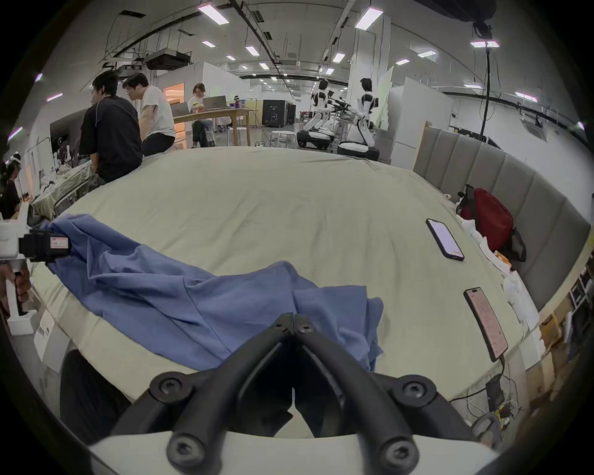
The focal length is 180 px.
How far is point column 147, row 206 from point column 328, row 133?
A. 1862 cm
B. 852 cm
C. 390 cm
C

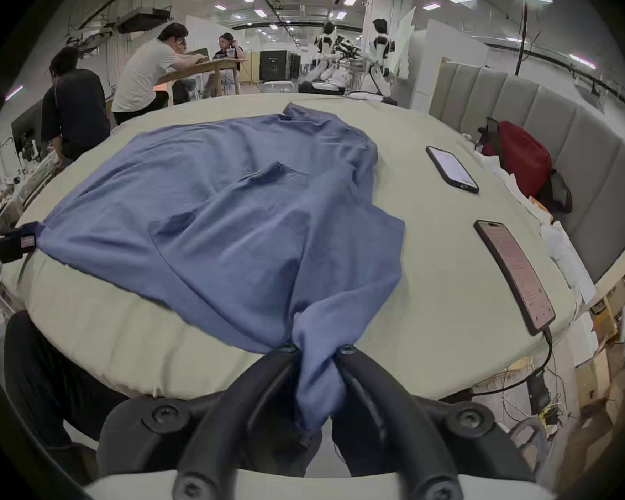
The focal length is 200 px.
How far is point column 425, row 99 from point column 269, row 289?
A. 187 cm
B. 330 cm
B

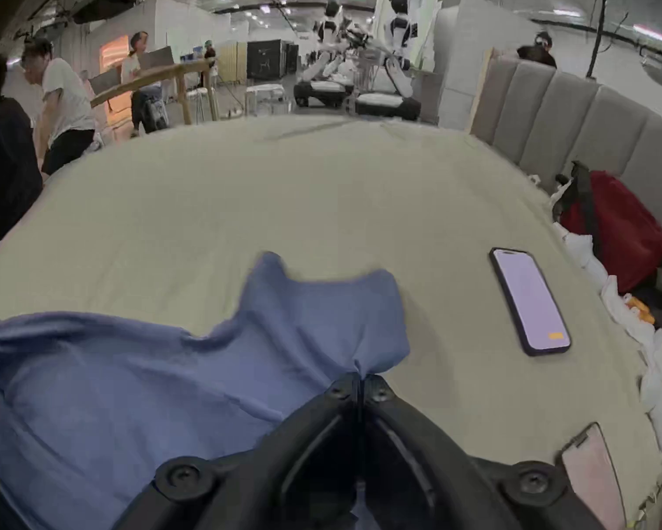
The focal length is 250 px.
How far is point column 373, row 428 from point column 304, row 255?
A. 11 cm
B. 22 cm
B

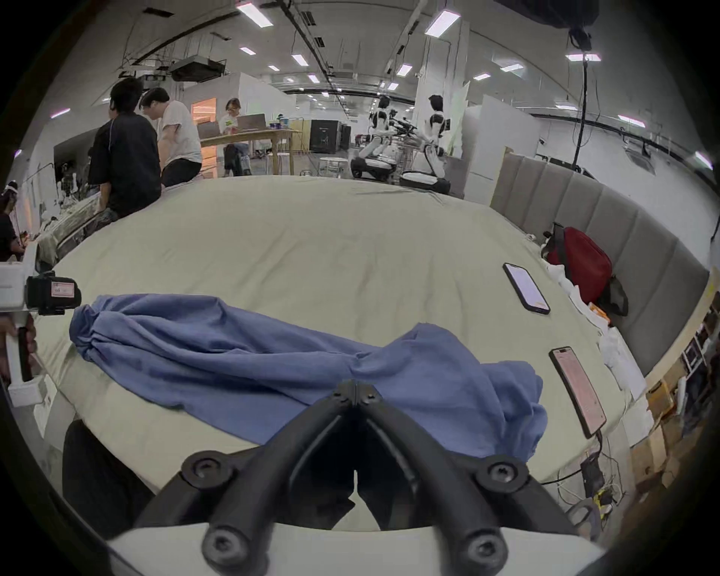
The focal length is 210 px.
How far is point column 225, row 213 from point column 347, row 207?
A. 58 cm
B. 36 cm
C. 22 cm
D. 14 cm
B

